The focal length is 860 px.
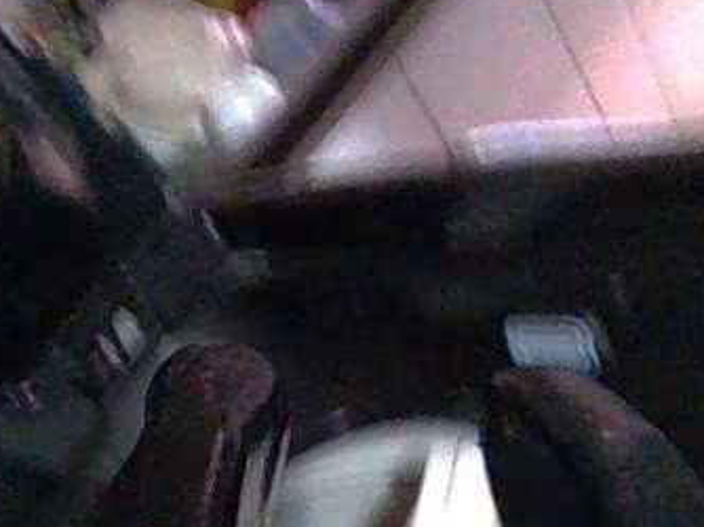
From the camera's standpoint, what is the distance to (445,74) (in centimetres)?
88.4

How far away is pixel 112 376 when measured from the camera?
38.3 centimetres

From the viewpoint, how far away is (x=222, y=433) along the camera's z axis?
0.262 feet

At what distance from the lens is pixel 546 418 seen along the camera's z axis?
0.085 metres

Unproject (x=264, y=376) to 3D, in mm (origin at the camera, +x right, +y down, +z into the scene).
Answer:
(-10, 12, 93)

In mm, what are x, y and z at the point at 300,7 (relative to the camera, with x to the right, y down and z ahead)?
(-55, -268, 917)

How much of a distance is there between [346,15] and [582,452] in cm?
86.0

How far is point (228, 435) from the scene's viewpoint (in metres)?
0.080

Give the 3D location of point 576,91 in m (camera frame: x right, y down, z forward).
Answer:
(0.253, -0.193, 0.997)

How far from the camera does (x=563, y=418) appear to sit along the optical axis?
3.30 inches

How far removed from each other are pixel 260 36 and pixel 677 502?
0.912 metres

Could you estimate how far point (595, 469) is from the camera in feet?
0.249

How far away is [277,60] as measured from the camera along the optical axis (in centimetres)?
94.3

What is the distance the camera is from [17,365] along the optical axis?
0.358 metres

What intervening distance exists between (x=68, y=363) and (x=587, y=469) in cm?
33.0
